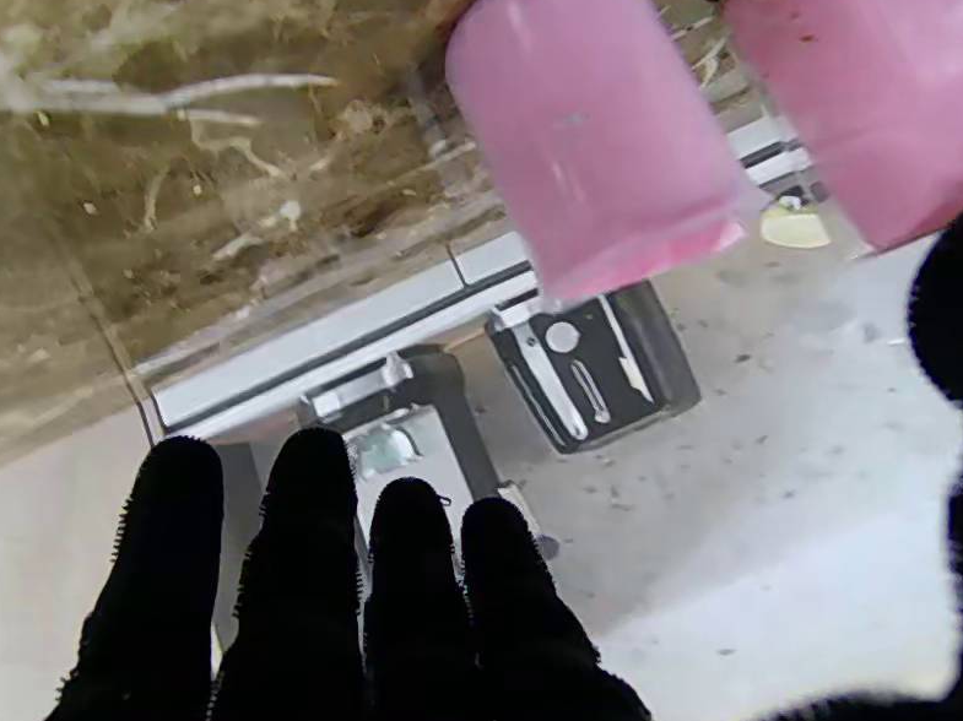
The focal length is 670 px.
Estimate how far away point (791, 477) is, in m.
0.406
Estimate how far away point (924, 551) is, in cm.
38.9
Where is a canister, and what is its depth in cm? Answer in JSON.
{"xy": [896, 71], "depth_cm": 19.2}
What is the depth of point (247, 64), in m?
0.162
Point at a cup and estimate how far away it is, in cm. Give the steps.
Position in the image: (594, 123)
Edge pixels: (490, 167), (692, 74)
Size in pixels = sqrt((692 - 490)^2 + (167 - 74)^2) = 222 px
Physical size ≈ 5.9 cm
Distance = focal length * physical size / size in pixels = 670 * 5.9 / 222 = 17.8 cm
